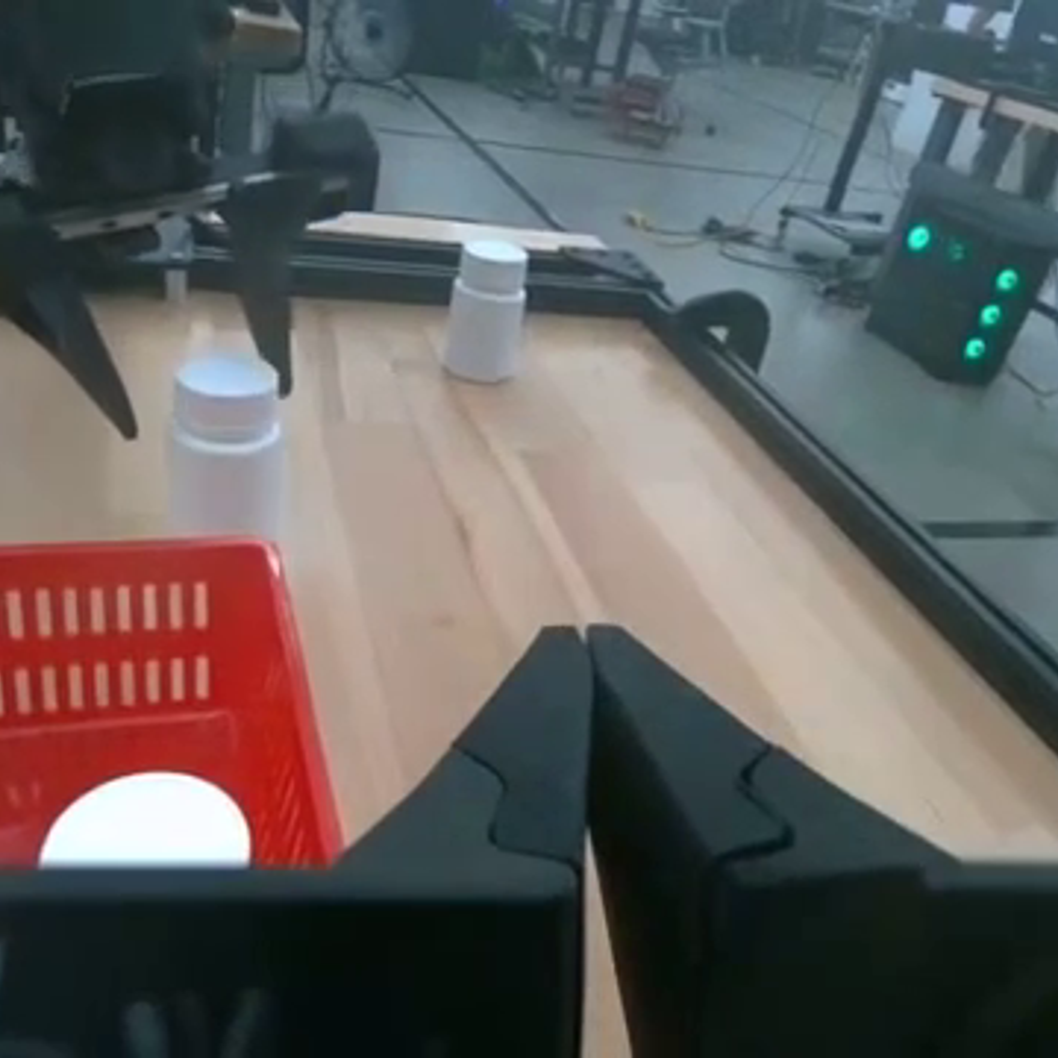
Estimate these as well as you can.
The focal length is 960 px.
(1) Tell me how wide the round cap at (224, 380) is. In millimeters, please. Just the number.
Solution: 35
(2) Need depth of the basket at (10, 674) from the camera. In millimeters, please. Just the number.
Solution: 267
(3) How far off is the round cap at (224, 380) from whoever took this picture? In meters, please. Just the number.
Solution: 0.336
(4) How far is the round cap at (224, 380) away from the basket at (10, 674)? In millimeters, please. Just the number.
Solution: 123
